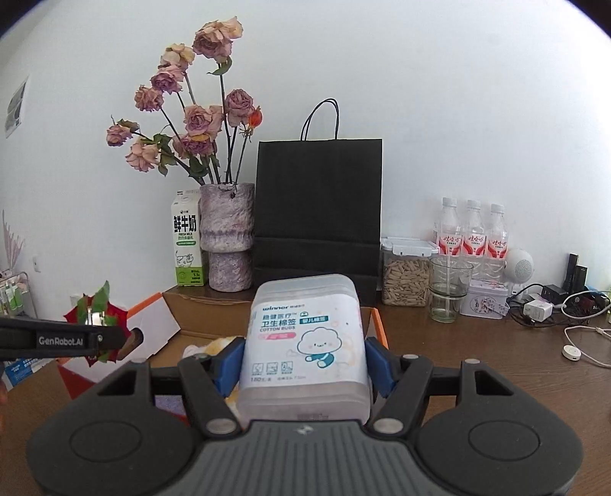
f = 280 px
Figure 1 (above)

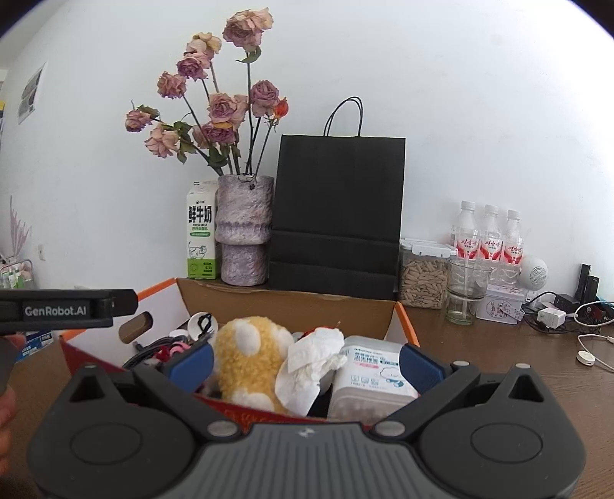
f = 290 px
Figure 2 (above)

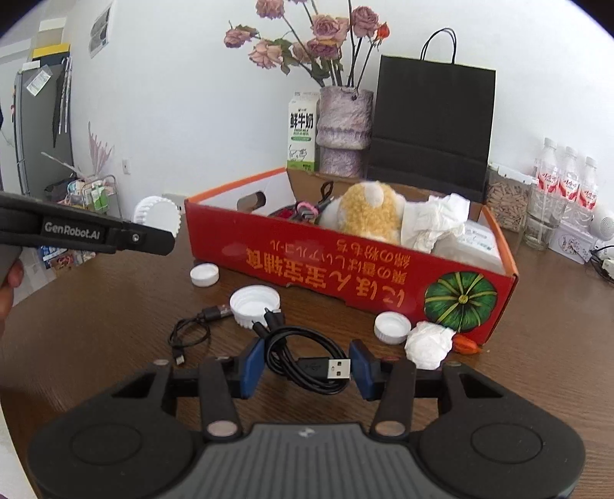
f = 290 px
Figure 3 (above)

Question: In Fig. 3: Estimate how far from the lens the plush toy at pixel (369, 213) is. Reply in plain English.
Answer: I'd say 24.0 cm.

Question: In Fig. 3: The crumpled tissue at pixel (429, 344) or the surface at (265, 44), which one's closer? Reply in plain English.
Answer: the crumpled tissue at pixel (429, 344)

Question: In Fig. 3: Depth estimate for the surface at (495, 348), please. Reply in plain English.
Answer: 21.0 cm.

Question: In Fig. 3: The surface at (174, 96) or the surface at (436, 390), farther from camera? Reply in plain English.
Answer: I'd go with the surface at (174, 96).

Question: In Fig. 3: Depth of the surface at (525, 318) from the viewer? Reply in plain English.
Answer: That's 24.4 cm.

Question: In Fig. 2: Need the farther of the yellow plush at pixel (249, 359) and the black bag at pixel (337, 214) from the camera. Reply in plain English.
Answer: The more distant is the black bag.

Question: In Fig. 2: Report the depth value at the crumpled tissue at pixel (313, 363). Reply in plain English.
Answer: Looks like 18.5 cm.

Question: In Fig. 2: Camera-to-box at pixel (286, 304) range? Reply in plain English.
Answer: It's about 38.7 cm away.

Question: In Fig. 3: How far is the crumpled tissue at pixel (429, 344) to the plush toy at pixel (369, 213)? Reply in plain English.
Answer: It comes to 12.1 cm.

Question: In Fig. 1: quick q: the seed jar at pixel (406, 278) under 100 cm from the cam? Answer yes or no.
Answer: yes

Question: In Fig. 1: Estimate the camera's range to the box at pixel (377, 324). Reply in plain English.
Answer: Approximately 32.5 cm.

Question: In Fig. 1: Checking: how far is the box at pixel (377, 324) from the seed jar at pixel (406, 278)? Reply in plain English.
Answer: Looks like 24.9 cm.

